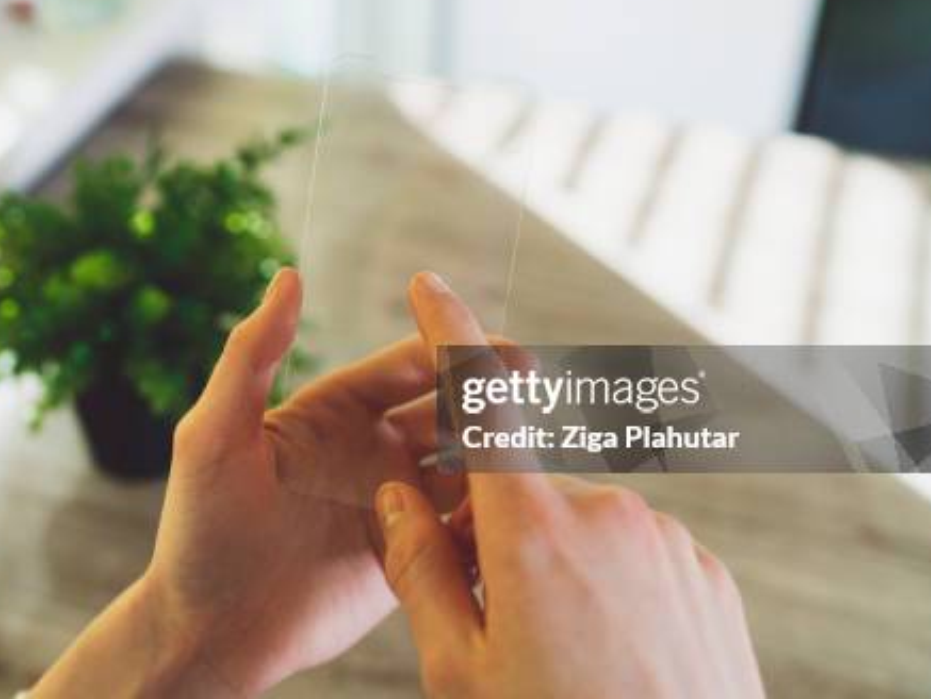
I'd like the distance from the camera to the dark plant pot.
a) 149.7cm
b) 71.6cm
b
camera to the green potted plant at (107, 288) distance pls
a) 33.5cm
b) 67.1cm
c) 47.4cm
b
